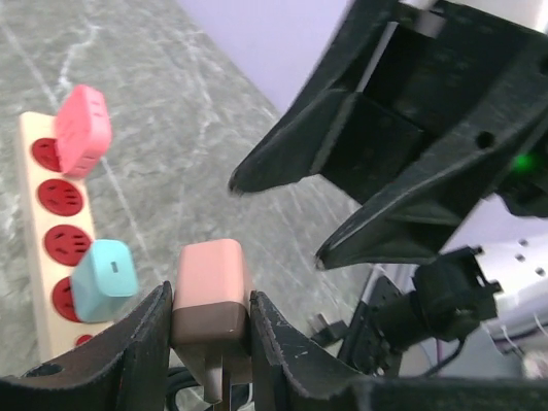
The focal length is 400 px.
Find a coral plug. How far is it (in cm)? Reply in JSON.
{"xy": [83, 129], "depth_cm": 30.8}
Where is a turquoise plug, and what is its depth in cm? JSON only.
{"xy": [104, 280], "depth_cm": 25.5}
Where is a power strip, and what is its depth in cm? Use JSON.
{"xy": [31, 237], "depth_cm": 30.3}
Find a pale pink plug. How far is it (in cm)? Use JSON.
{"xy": [210, 278], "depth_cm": 14.4}
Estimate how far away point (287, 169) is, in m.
0.204
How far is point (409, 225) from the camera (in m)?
0.183
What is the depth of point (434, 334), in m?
0.456
